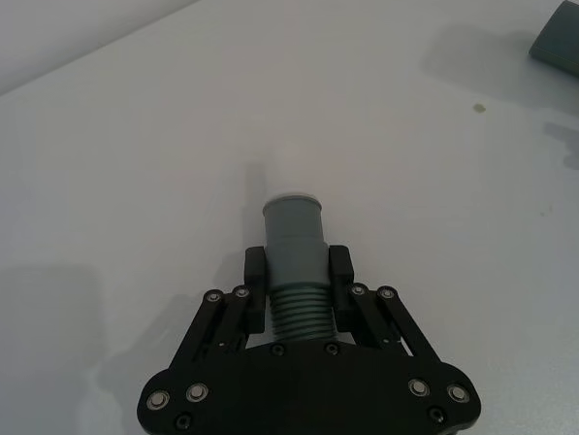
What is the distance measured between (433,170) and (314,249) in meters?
0.08

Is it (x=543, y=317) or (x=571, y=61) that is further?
(x=571, y=61)

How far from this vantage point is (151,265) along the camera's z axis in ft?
0.54

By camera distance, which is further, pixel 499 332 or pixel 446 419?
pixel 499 332

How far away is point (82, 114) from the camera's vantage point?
0.648ft

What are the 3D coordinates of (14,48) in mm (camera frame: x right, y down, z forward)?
(-145, -89, 196)

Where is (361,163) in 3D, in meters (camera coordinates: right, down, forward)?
(0.035, -0.027, 0.189)

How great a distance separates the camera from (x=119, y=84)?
206 mm

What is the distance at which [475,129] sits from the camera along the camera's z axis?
0.20 metres

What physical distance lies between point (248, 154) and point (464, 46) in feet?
0.49

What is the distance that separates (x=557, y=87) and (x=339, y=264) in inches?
6.81

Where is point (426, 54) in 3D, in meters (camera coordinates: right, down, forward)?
(0.080, -0.096, 0.224)

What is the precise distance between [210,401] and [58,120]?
0.572 ft

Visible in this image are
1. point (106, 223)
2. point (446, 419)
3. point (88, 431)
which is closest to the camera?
point (446, 419)

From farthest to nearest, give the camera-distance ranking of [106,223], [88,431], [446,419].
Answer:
1. [106,223]
2. [88,431]
3. [446,419]

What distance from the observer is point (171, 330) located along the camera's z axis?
15.3 cm

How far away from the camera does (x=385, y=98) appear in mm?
208

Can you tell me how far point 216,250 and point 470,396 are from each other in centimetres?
11.1

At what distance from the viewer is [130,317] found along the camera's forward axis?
0.506ft

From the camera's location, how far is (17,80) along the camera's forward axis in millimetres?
209

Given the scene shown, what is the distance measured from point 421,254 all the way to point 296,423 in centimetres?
10.7

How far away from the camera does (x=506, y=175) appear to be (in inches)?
7.48
